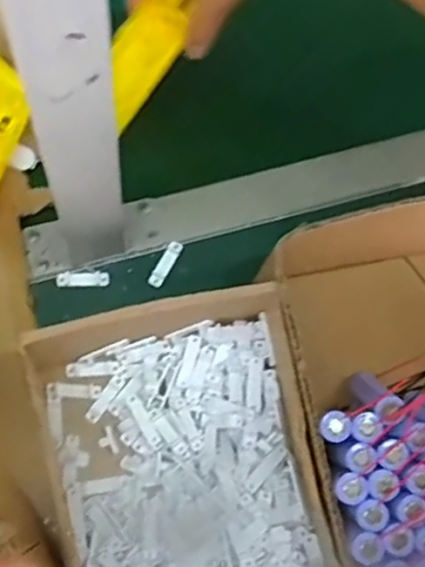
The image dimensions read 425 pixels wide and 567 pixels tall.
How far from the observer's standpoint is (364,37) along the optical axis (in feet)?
1.764

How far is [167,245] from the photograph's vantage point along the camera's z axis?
1.508 feet

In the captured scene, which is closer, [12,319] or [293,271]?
[12,319]

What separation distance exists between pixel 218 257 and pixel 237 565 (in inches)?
8.77

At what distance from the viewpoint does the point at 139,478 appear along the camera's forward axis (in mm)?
393

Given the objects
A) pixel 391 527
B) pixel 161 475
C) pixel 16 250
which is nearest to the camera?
pixel 391 527

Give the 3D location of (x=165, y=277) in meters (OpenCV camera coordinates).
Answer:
(-0.036, -0.003, 0.453)

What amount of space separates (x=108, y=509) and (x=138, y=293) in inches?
6.16

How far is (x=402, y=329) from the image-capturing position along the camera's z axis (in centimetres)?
46.3

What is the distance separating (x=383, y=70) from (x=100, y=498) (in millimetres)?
413

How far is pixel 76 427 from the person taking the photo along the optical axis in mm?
399

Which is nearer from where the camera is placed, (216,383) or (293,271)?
(216,383)

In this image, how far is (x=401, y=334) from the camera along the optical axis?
46.3 cm

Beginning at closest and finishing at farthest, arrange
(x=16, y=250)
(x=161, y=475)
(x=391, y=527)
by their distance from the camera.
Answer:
(x=391, y=527) < (x=161, y=475) < (x=16, y=250)

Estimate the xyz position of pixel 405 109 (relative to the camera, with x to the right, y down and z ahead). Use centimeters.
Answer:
(16.1, -14.4, 55.9)

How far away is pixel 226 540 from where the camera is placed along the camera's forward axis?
373mm

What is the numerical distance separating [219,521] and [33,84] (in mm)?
276

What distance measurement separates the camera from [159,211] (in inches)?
18.46

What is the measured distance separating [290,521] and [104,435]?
0.133m

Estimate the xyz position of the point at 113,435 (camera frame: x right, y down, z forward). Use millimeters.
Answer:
(-67, 104, 399)

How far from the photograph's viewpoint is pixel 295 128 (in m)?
0.596

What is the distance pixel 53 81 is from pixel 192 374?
218mm

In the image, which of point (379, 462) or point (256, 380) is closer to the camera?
point (379, 462)
